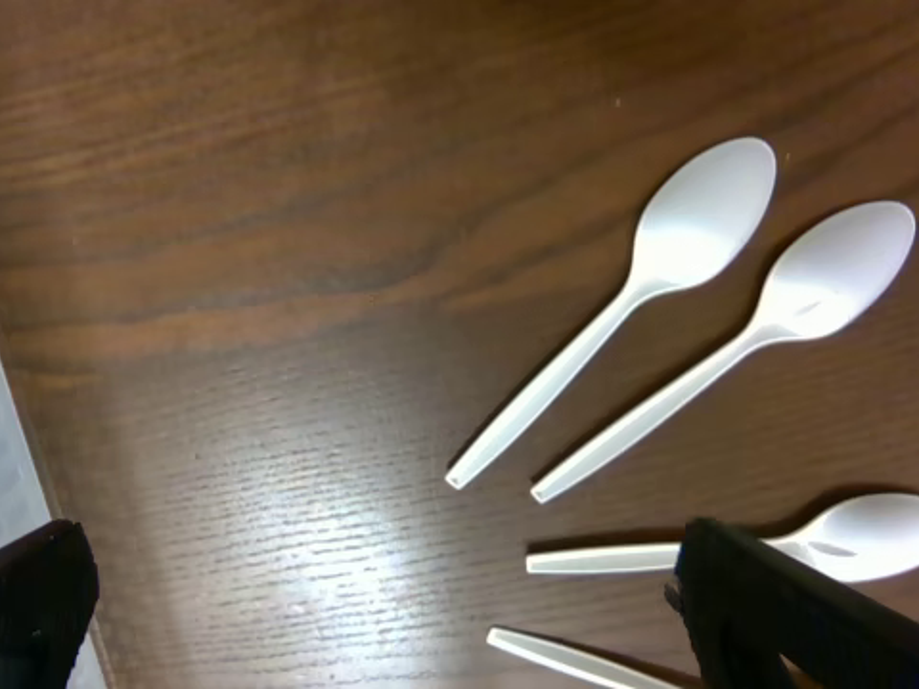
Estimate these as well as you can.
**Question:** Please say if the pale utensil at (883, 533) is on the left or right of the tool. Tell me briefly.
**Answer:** right

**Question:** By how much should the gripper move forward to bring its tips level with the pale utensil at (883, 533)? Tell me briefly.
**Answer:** That'd be 0.117 metres.

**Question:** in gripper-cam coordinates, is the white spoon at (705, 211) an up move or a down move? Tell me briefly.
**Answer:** Move up in the image.

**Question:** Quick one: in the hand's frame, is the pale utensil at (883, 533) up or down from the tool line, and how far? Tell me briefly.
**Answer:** Move the gripper 0.096 metres down.

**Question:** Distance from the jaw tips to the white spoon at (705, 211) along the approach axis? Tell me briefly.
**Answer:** It's 0.147 metres.

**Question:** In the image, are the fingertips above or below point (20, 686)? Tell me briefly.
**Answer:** The fingertips appear above point (20, 686) in the image.

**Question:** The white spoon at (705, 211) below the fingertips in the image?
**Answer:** No.

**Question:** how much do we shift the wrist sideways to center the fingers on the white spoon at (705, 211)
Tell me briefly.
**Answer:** Just about 0.116 metres to the right.

